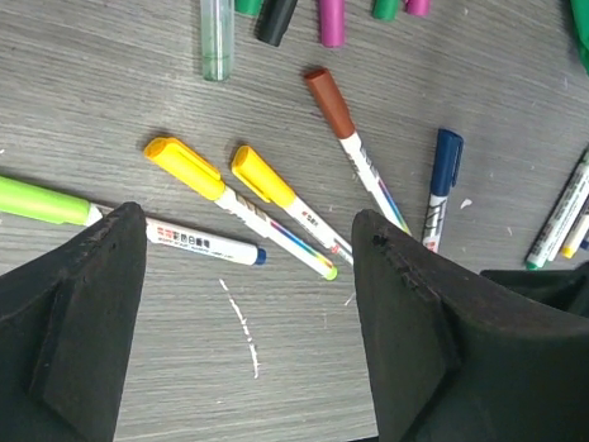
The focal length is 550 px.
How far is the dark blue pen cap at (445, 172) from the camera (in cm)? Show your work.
Real span ≈ 4.2 cm
Edges: (442, 196), (451, 131)
Span in the image = √((451 - 442)² + (196 - 131)²) = 66 px
Depth = focal length × real span / span in the image = 550 × 4.2 / 66 = 35.0 cm
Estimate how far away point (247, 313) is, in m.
0.30
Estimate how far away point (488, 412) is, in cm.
6.1
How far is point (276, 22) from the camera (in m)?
0.24
